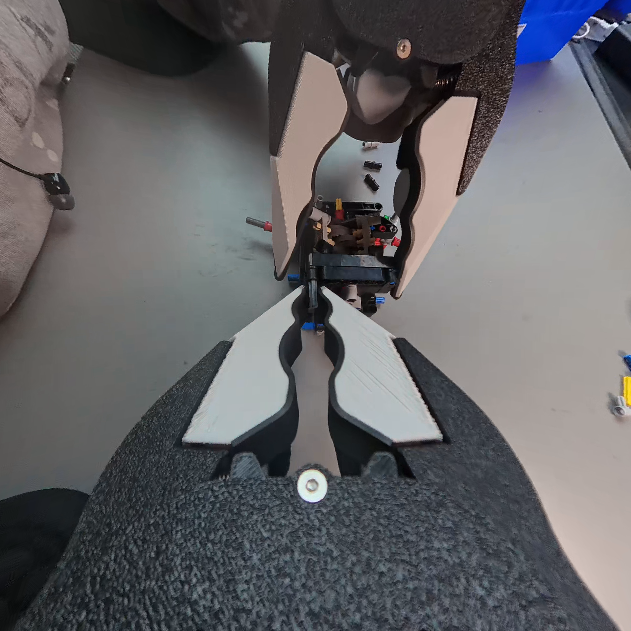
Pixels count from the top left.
The range from the camera to the point at x=91, y=260 is 17.8 cm.
The point at x=84, y=314 sits 16.7 cm from the camera.
From the viewpoint of this photo, the point at x=113, y=219 is 19.0 cm away.
The actual distance between the point at x=442, y=250 and the point at x=113, y=219 is close to 25.7 cm.
In this image, the depth of the point at x=278, y=107 is roughly 11.8 cm.
The point at x=89, y=370 lies at roughly 15.8 cm from the camera.
